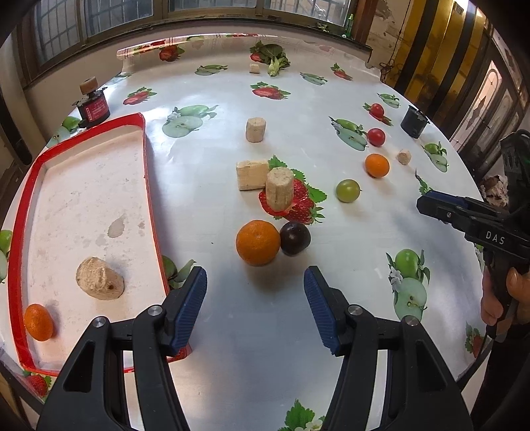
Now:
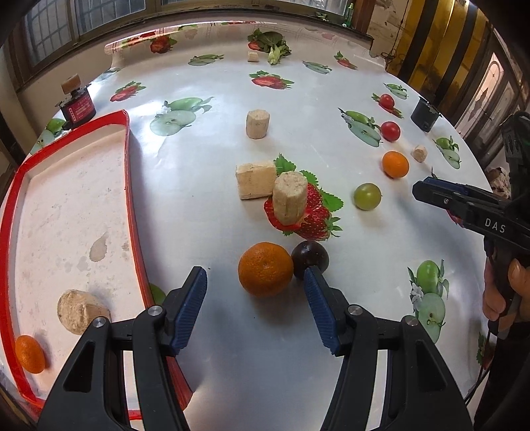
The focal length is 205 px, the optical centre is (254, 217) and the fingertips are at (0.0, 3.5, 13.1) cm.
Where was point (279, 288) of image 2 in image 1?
[268, 257]
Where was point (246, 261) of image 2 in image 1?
[242, 233]
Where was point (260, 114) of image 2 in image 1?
[258, 121]
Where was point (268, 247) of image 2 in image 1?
[260, 222]
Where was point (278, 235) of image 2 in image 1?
[270, 218]
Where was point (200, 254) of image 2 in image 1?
[206, 231]
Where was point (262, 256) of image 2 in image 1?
[255, 228]
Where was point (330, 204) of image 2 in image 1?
[315, 197]
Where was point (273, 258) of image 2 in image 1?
[264, 230]
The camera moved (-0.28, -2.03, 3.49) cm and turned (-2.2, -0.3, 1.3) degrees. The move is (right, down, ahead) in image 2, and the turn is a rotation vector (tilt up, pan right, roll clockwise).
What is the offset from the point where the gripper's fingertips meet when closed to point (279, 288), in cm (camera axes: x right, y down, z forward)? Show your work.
In image 1: (268, 257)
Lens distortion: too large to triangulate
Depth by eye ~ 11.9 cm
Right of the camera ~ 1.5 cm
Down from the camera ~ 4.4 cm
From the fingertips = (right, down, depth) - fingertips = (1.5, 4.4, 11.9) - (0.0, 3.5, 13.1) = (1.5, 0.9, -1.2) cm
Would closing now pinch that exact spot? yes
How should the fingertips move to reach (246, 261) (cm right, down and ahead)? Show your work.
In image 1: (242, 233)
Lens distortion: small
Without the rotation = (242, 233) rotated by (2.2, 0.3, -1.3) degrees = (243, 225)
Shift in y = 225 - 261 = -36 px
Pixels from centre = 225 - 217 = 8 px
Depth = (focal length * move down - pixels from centre * move ahead) / shift = (205 * (-2.03) - 8 * 3.49) / (-36) = (-416.15 - 27.92) / (-36) = -444.07 / (-36) = 12.3 cm
Right of the camera = (x - centre x) * depth / focal length = (246 - 254) * 12.3 / 205 = -0.5 cm
Down from the camera = (y - centre y) * depth / focal length = (261 - 217) * 12.3 / 205 = 2.6 cm
From the fingertips = (right, down, depth) - fingertips = (-0.5, 2.6, 12.3) - (0.0, 3.5, 13.1) = (-0.5, -0.9, -0.8) cm
Would closing now pinch that exact spot? yes
